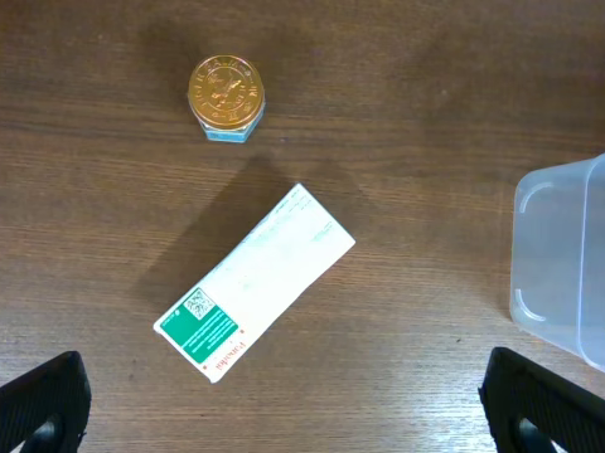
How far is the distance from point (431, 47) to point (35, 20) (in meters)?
0.260

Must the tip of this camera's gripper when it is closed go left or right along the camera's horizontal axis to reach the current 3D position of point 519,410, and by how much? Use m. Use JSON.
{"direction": "right", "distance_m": 0.047}

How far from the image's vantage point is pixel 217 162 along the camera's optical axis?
10.48 inches

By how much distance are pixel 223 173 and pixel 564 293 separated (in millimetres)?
220

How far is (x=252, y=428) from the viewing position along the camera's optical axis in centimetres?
27.2

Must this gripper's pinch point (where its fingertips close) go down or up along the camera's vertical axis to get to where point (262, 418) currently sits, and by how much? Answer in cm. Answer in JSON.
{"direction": "down", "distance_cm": 9.5}

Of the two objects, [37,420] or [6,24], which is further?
[6,24]

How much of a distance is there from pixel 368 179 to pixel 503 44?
139mm

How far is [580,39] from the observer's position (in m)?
0.302

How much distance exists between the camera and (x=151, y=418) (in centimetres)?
26.2

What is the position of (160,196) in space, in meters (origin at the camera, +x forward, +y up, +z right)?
(0.261, 0.019, -0.092)

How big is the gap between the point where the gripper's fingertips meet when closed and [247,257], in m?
0.148

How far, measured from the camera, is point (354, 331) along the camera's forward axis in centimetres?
28.1

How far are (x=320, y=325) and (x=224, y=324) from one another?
7.0cm

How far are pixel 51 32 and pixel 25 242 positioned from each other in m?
0.133

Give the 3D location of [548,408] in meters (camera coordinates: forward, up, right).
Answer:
(0.074, -0.033, 0.044)

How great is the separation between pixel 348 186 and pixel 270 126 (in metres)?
0.066

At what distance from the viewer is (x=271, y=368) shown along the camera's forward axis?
0.273m

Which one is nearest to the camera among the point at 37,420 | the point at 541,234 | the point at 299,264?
the point at 37,420

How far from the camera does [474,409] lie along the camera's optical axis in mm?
295

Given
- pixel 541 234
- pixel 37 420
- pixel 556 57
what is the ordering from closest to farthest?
pixel 37 420 → pixel 541 234 → pixel 556 57

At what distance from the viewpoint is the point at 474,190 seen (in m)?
0.292

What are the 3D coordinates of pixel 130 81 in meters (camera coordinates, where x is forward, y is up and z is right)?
(0.258, 0.093, -0.110)

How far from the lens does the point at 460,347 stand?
29.2 centimetres

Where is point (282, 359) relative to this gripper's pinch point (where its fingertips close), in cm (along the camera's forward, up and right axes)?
(17.9, -5.5, -1.0)

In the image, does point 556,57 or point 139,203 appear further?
point 556,57

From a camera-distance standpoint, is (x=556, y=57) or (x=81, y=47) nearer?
(x=81, y=47)
